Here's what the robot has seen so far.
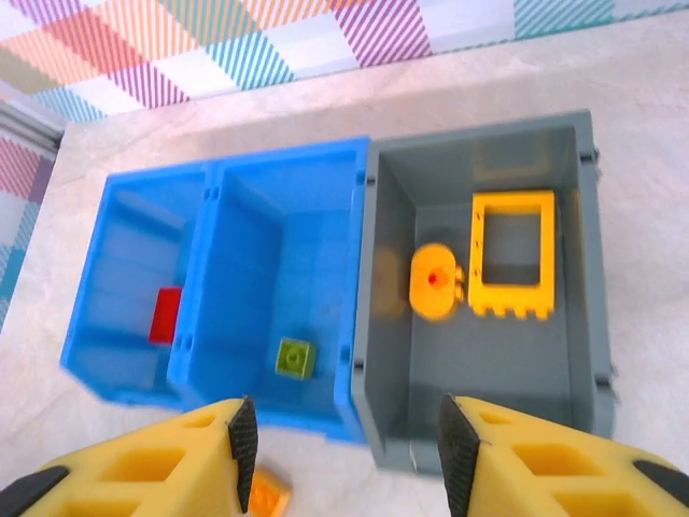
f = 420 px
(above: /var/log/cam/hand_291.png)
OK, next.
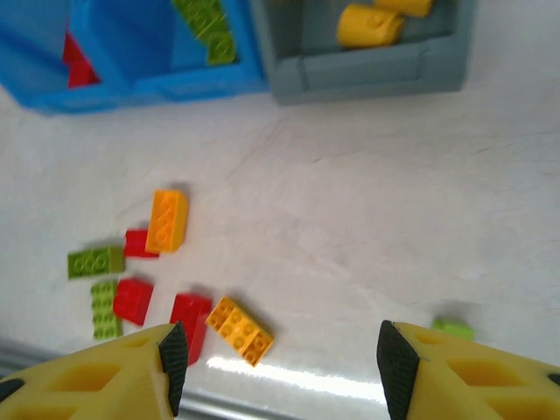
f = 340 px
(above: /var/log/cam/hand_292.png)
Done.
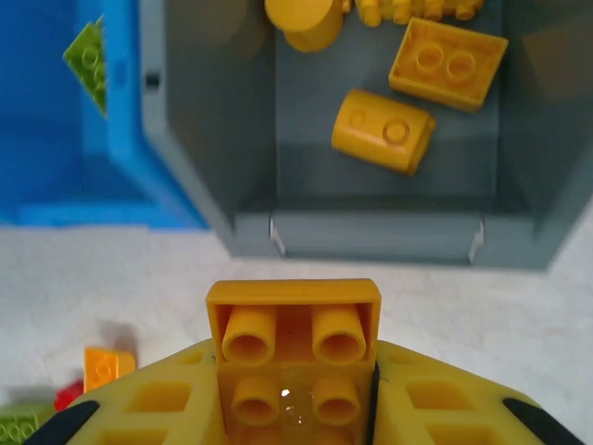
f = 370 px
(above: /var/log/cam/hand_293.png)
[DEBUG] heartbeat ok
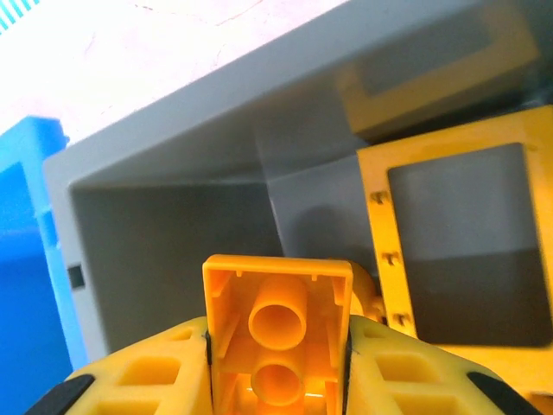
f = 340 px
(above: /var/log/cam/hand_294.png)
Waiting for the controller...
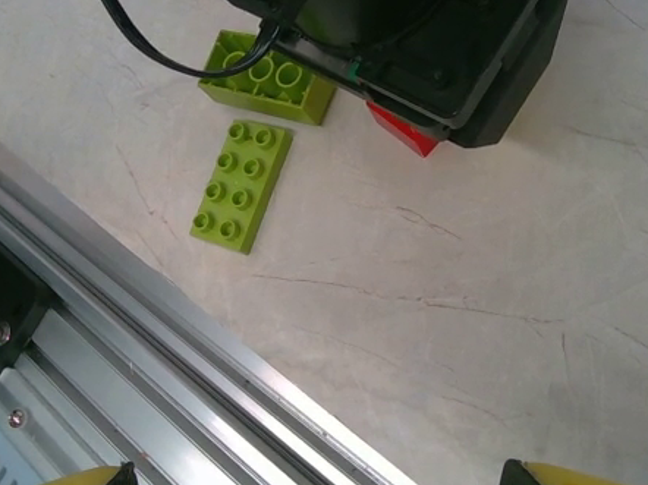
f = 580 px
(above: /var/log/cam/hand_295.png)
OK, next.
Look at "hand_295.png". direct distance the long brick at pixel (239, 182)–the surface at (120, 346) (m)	0.11
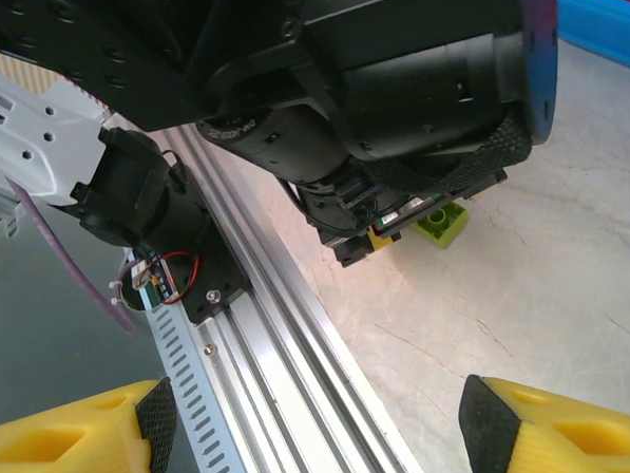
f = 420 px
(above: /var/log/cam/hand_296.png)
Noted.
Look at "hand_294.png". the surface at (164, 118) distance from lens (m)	0.08
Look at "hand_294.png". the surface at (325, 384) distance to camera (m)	0.07
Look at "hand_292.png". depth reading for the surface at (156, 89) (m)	0.34
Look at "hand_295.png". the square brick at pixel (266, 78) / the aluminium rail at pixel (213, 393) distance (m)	0.15
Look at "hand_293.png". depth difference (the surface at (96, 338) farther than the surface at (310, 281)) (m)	0.22
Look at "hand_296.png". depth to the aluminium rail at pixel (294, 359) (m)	0.34
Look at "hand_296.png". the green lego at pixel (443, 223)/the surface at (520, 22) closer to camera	surface at (520, 22)
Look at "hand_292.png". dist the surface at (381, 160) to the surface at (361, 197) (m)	0.04
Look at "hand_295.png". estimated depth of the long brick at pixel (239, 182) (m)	0.28
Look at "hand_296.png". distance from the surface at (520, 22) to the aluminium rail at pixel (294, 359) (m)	0.30
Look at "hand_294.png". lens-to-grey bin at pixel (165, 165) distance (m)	0.10
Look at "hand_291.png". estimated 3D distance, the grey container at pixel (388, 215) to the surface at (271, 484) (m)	0.27
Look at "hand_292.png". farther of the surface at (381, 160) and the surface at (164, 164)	surface at (164, 164)
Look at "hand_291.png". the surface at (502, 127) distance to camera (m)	0.29
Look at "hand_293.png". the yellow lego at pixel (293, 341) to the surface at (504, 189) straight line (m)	0.16
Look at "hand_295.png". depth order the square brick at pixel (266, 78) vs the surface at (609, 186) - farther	square brick at pixel (266, 78)
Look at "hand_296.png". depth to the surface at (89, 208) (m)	0.30
